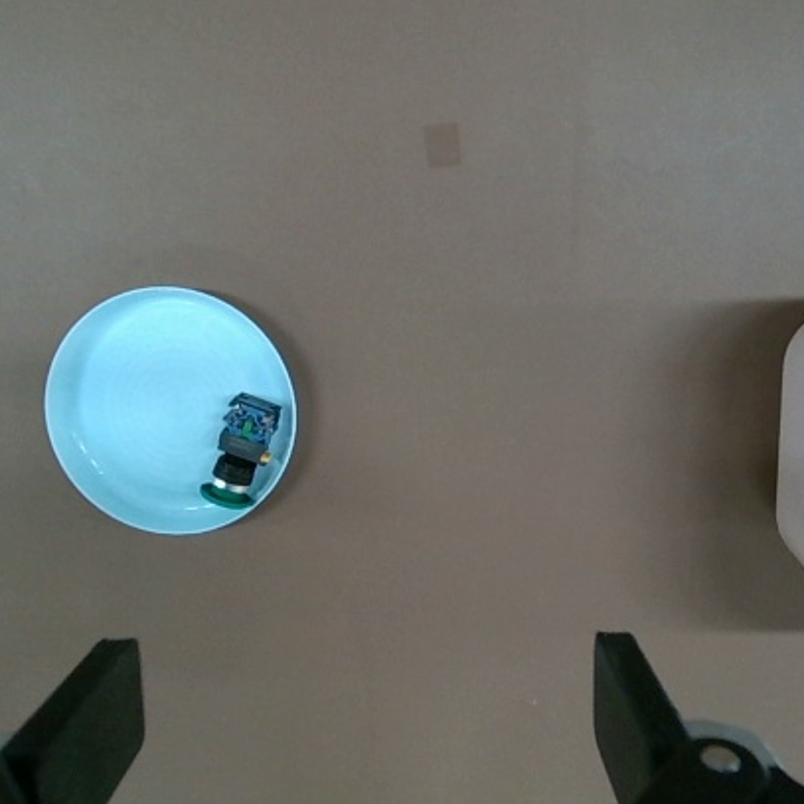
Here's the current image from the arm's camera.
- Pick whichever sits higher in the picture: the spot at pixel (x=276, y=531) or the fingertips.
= the spot at pixel (x=276, y=531)
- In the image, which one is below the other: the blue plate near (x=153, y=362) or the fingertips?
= the fingertips
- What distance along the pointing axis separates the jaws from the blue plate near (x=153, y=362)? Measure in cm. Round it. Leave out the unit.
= 40
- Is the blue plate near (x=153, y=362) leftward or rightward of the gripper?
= left
